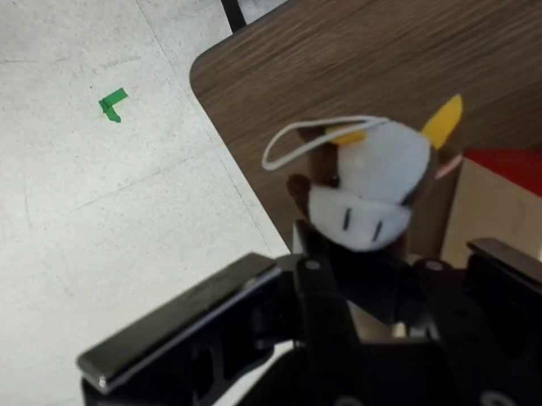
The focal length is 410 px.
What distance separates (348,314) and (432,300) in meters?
0.022

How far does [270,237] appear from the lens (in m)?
1.124

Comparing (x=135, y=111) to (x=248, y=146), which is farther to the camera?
(x=135, y=111)

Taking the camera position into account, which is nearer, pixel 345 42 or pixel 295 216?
pixel 345 42

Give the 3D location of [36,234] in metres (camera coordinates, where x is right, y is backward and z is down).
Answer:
(-0.656, -1.133, 0.089)

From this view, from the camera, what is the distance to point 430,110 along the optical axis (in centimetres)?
25.6

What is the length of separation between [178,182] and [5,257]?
1.898ft

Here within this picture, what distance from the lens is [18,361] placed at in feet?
4.422

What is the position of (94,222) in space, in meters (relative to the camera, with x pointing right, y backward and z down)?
(-0.484, -1.115, 0.053)

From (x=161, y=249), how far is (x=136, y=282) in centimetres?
14.8

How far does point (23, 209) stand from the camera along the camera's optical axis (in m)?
1.096

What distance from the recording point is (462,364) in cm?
7.9

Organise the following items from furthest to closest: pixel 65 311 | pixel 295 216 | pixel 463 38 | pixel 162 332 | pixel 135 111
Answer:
pixel 65 311, pixel 135 111, pixel 295 216, pixel 463 38, pixel 162 332

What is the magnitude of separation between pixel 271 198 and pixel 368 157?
148 mm

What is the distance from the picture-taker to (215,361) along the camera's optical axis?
0.110 meters

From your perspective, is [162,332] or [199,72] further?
[199,72]

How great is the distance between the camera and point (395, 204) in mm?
136

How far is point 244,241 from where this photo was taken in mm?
1133

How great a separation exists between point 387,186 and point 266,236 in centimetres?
99.3

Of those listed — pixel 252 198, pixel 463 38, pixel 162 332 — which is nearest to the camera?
pixel 162 332

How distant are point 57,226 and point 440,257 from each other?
1088mm

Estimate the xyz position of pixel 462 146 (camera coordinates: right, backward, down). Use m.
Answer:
(0.120, -0.266, -0.036)

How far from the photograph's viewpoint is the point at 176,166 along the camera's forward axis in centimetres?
103.8
